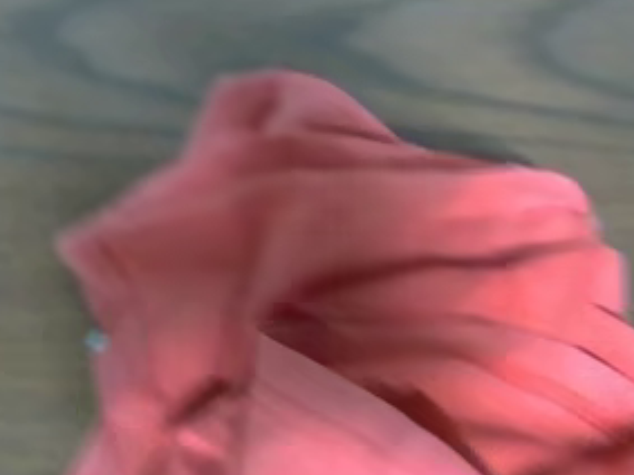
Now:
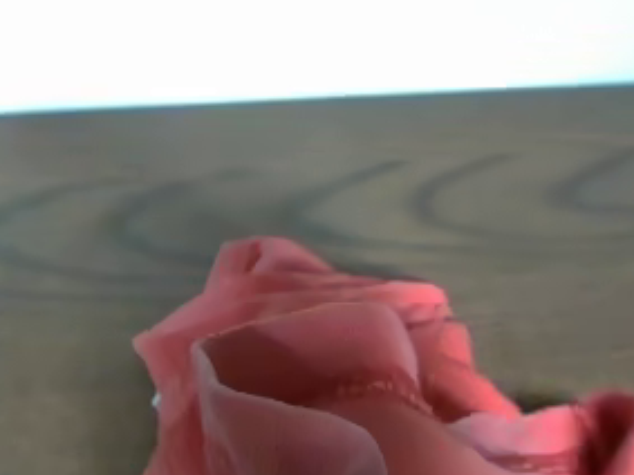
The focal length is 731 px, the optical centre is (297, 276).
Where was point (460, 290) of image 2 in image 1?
[593, 184]
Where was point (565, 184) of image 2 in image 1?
out of view
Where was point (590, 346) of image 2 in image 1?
out of view
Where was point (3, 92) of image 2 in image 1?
out of view
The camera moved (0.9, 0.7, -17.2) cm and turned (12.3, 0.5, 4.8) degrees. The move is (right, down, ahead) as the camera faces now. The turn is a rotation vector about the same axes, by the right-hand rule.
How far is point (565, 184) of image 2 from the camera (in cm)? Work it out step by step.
In image 1: out of view, so can't triangulate
Depth by eye ≈ 52.3 cm
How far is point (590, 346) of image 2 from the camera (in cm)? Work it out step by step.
In image 1: out of view, so can't triangulate
Depth by eye ≈ 45.8 cm
